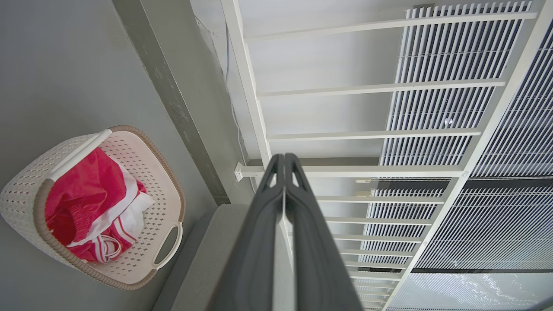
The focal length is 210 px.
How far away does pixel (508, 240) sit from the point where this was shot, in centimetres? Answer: 122 cm
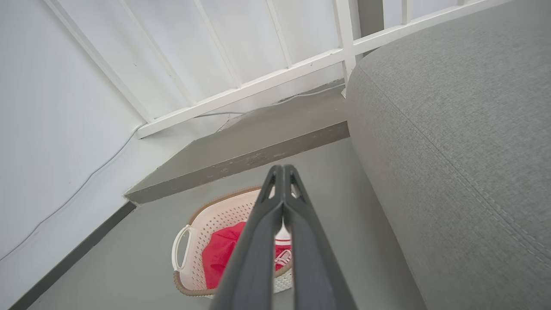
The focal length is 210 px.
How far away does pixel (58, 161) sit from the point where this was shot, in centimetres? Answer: 68 cm
